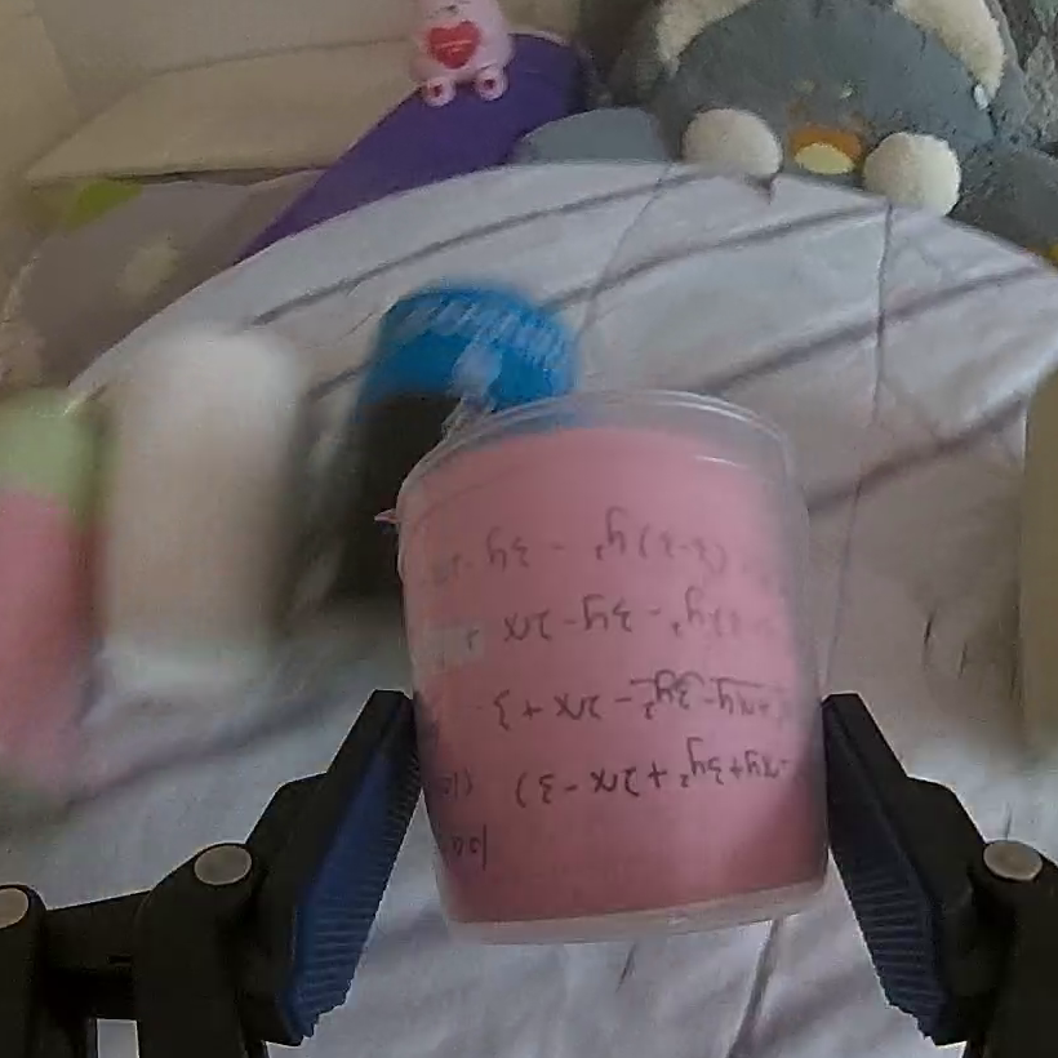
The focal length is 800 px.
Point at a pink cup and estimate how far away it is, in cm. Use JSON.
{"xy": [600, 560], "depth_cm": 9.3}
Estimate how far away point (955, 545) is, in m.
0.216
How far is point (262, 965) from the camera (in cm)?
6.1
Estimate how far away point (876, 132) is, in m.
0.656
